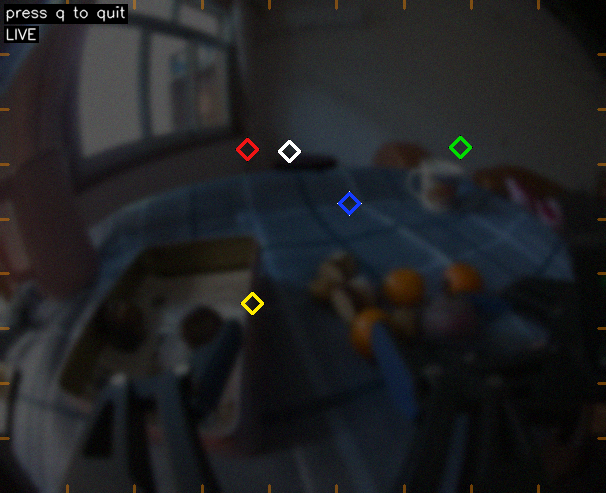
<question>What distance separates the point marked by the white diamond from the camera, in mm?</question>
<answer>2437 mm</answer>
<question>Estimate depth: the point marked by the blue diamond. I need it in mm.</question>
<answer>431 mm</answer>
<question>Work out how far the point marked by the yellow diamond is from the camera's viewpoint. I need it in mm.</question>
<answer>163 mm</answer>
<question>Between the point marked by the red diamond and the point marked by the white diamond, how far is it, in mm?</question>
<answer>493 mm</answer>
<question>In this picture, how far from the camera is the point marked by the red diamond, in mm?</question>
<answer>2222 mm</answer>
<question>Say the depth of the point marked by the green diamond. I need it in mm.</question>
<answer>1916 mm</answer>
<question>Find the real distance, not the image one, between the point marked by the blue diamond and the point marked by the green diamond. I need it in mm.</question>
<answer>2481 mm</answer>
